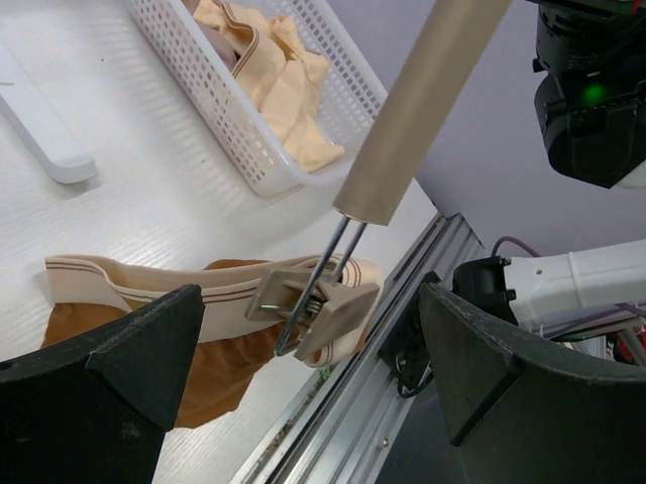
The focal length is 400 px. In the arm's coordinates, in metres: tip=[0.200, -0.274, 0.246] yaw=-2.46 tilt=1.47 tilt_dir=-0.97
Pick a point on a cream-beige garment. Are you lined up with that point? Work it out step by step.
Cream-beige garment: pixel (283, 81)
Where the gripper would land if lowered vertically: (310, 290)
Error right in the picture ≈ 0.070 m (measured parallel to the ground, though from here the point appears left of the landing spot)
Error up in the picture ≈ 0.376 m
Picture right, in the arm's axes = (cos(yaw), sin(yaw)) = (cos(-2.46), sin(-2.46)) = (-0.777, -0.630)
Picture up, in the arm's axes = (-sin(yaw), cos(yaw)) = (0.630, -0.777)
Move = error right × picture right + error up × picture up = 0.070 × (-0.777, -0.630) + 0.376 × (0.630, -0.777) = (0.182, -0.336) m
Goal = tip + move = (0.200, -0.274) + (0.182, -0.336) = (0.382, -0.610) m
Length of the move = √(0.182² + (-0.336)²) = 0.382 m
Lined up (within 0.02 m)? 0.382 ≥ 0.02, so no
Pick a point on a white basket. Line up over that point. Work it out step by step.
White basket: pixel (233, 121)
Where the gripper would land if lowered vertically: (310, 290)
Error right in the picture ≈ 0.016 m (measured parallel to the ground, though from here the point appears left of the landing spot)
Error up in the picture ≈ 0.260 m
Picture right, in the arm's axes = (cos(yaw), sin(yaw)) = (cos(-2.46), sin(-2.46)) = (-0.777, -0.630)
Picture up, in the arm's axes = (-sin(yaw), cos(yaw)) = (0.630, -0.777)
Move = error right × picture right + error up × picture up = 0.016 × (-0.777, -0.630) + 0.260 × (0.630, -0.777) = (0.151, -0.212) m
Goal = tip + move = (0.200, -0.274) + (0.151, -0.212) = (0.351, -0.486) m
Length of the move = √(0.151² + (-0.212)²) = 0.260 m
Lined up before moving (within 0.02 m)? 0.260 ≥ 0.02, so no
